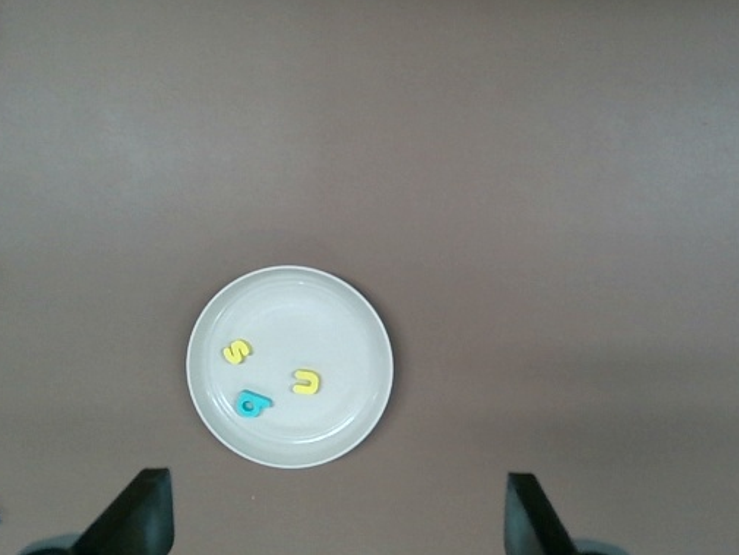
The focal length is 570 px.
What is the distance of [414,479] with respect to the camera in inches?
22.76

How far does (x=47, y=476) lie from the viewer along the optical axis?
23.11 inches

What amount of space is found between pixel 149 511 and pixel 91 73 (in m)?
0.53

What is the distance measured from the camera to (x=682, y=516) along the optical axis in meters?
0.58

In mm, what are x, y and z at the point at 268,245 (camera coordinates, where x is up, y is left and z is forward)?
(32, 99, 559)

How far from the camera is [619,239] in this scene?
1.811 ft

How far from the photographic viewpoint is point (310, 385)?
1.848 feet

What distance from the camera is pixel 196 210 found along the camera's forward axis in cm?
55.8

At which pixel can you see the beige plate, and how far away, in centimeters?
(335, 309), 55.5 centimeters

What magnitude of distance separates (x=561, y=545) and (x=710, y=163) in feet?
1.80

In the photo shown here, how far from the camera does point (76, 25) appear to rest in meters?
0.54

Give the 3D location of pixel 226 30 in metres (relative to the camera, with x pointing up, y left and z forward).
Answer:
(0.236, 0.137, 0.541)

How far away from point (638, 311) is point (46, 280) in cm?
59.2

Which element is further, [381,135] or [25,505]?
[25,505]

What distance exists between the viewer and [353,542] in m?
0.59

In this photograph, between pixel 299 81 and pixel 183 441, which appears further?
pixel 183 441

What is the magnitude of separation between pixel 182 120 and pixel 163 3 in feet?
0.36

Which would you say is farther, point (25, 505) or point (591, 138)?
point (25, 505)
